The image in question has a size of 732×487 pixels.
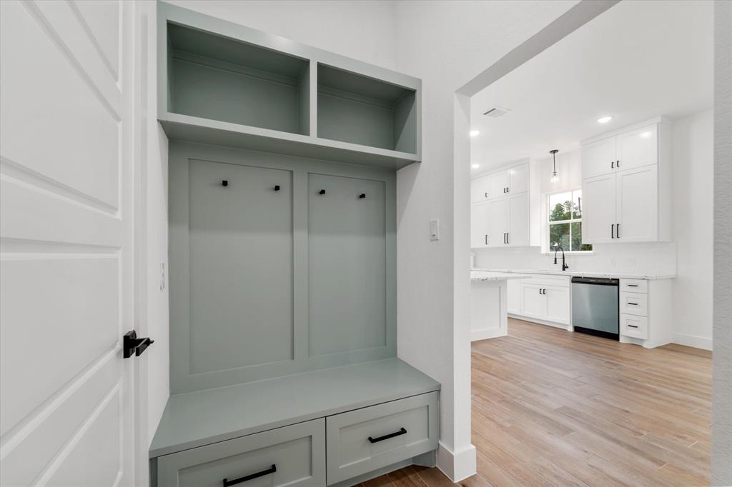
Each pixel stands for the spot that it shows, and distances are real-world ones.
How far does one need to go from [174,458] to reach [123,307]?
0.69 metres

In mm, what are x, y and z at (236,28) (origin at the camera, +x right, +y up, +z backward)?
(-645, 1068, -1585)

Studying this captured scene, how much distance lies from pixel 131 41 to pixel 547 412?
10.8ft

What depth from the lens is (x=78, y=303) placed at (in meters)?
0.75

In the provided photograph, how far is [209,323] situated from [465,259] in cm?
148

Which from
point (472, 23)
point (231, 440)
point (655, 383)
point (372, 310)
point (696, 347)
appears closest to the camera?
point (231, 440)

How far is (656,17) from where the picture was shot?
234cm

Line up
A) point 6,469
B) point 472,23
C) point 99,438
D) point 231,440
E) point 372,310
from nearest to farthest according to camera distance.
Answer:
point 6,469
point 99,438
point 231,440
point 472,23
point 372,310

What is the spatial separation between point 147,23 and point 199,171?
0.69 meters

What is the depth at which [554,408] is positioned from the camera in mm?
2516

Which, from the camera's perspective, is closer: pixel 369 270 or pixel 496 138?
pixel 369 270

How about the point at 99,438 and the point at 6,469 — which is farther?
the point at 99,438

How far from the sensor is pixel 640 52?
2.73 meters

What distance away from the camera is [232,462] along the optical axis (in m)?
1.38

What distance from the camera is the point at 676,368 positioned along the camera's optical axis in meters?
3.42

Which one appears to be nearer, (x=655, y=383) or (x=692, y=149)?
(x=655, y=383)

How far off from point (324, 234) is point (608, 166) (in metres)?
4.78

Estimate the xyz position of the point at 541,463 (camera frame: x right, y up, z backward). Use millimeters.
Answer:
(1030, -1294, -1870)

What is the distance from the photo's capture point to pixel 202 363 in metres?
1.77

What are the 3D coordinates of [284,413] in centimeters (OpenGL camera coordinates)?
(-39, -80, -150)

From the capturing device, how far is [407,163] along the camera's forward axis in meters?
2.16

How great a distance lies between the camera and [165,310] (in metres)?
1.59

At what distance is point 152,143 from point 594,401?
3533 millimetres
